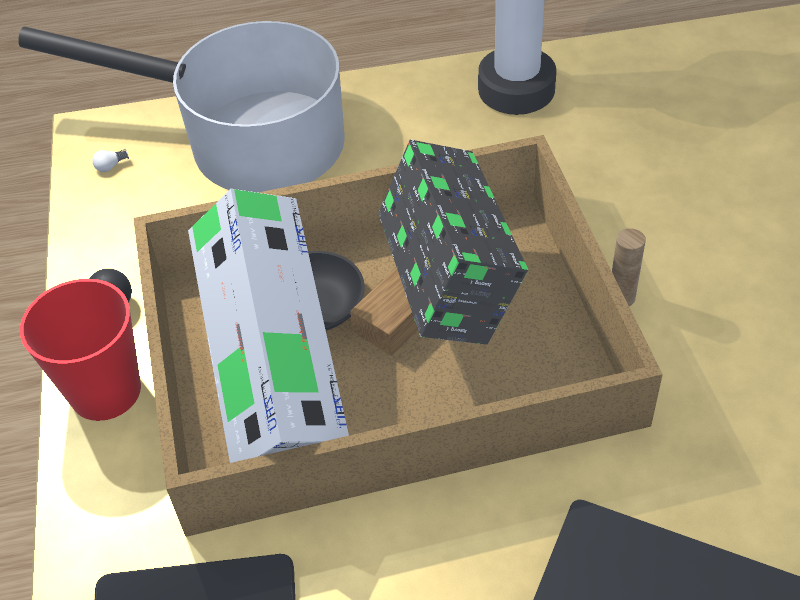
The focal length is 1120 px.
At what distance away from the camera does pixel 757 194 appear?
44.25 inches

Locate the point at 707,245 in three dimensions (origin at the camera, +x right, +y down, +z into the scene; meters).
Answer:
(0.298, -0.053, 1.083)

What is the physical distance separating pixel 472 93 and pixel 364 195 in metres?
0.245

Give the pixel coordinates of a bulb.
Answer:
(108,159)

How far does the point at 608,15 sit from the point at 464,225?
5.915ft

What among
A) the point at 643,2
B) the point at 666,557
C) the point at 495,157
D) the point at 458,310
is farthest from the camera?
the point at 643,2

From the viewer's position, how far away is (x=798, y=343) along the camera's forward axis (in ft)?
3.284

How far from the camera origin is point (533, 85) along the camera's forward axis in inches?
47.10

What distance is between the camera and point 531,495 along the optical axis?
91.4 cm

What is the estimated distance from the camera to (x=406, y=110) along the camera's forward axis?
1.234 metres

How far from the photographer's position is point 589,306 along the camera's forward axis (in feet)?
3.347

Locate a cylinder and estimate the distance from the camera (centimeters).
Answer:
(628, 261), 98.9 centimeters

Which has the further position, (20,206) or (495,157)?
(20,206)

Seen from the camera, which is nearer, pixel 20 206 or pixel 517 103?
pixel 517 103

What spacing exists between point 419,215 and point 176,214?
0.237 metres

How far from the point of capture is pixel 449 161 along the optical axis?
100.2cm

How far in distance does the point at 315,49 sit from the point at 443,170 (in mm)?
286

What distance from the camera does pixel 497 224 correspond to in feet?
3.109

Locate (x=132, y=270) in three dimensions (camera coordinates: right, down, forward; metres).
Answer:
(-0.263, -0.029, 1.098)
